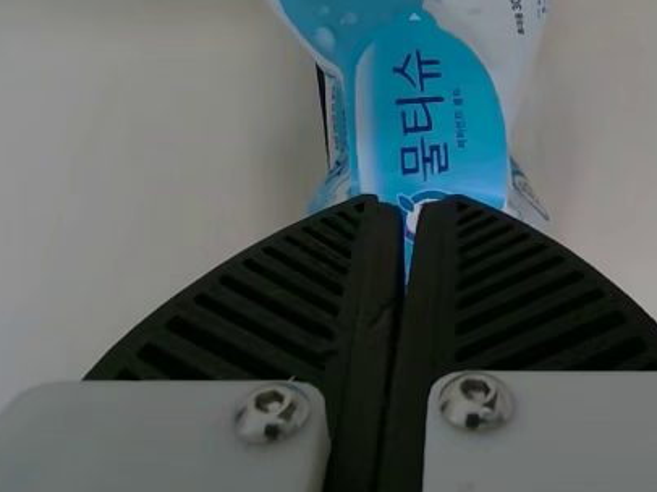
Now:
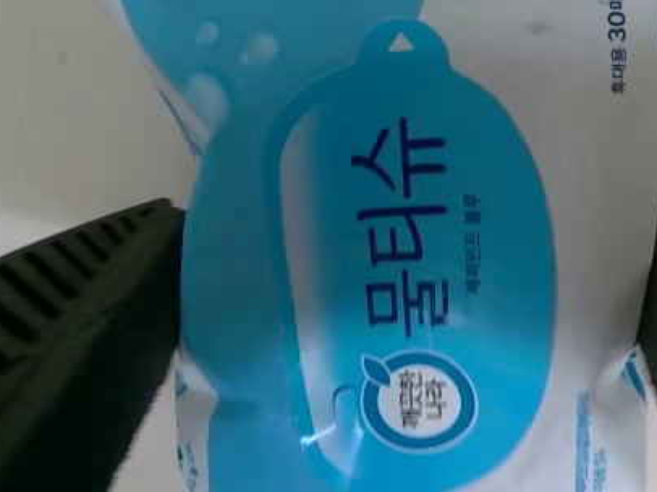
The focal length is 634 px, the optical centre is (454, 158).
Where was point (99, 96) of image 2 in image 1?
[239, 61]
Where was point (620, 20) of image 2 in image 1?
[517, 0]
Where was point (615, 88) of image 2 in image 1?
[520, 31]
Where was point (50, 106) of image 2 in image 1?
[211, 67]
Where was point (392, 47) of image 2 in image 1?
[410, 18]
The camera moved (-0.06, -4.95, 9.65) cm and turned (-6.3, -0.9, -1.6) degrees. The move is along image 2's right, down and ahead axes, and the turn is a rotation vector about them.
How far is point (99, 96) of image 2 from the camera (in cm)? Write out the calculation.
In image 1: (239, 61)
Lens distortion: small
Without the rotation = (239, 61) rotated by (6.3, 0.9, 1.6) degrees = (249, -17)
Shift in x = 249 − 99 = 150 px
Pixels from centre = 249 − 454 = -205 px
Depth = (focal length × move right − pixels from centre × move ahead) ÷ shift = (634 × (-0.06) − (-205) × 9.65) ÷ 150 = (-38.04 − (-1978.25)) ÷ 150 = 1940.21 ÷ 150 = 12.9 cm
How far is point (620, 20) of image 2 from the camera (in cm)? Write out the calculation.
In image 1: (517, 0)
Lens distortion: small
Without the rotation = (517, 0) rotated by (6.3, 0.9, 1.6) degrees = (535, -75)
Shift in y = -75 − 20 = -95 px
Pixels from centre = -75 − 158 = -233 px
Depth = (focal length × move down − pixels from centre × move ahead) ÷ shift = (634 × (-4.95) − (-233) × 9.65) ÷ (-95) = (-3138.3 − (-2248.45)) ÷ (-95) = -889.85 ÷ (-95) = 9.4 cm
